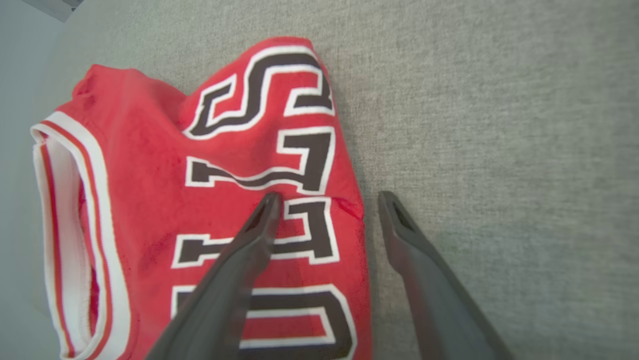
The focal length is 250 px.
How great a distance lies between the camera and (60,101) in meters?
0.284

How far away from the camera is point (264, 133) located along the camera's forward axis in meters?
0.085

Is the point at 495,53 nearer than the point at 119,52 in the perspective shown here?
Yes

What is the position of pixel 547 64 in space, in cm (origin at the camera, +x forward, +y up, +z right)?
(8.1, 3.9, 7.9)

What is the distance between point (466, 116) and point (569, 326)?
0.246ft

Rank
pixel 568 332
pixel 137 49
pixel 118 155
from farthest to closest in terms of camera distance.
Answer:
1. pixel 137 49
2. pixel 118 155
3. pixel 568 332

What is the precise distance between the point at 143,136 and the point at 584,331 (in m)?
0.179

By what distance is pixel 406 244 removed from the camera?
2.99 inches

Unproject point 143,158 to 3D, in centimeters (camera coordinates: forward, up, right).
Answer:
(10.9, 0.9, -7.8)

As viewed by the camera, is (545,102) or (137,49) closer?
(545,102)

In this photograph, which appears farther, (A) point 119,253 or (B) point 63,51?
(B) point 63,51

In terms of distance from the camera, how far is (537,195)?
0.078m

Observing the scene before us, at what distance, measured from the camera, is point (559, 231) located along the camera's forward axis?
0.075 metres

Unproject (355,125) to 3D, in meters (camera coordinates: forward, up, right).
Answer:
(0.108, 0.023, 0.016)

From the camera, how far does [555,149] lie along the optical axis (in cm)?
7.7

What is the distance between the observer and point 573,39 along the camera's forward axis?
0.256 ft

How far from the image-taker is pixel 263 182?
9.6 cm

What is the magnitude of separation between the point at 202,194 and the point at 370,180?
7.1cm

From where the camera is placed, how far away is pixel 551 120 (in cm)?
7.9

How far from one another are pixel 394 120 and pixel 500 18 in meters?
0.053

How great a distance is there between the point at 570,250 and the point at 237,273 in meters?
0.101

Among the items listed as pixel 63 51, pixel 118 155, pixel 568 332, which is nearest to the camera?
pixel 568 332

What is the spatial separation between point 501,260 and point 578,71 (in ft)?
0.223
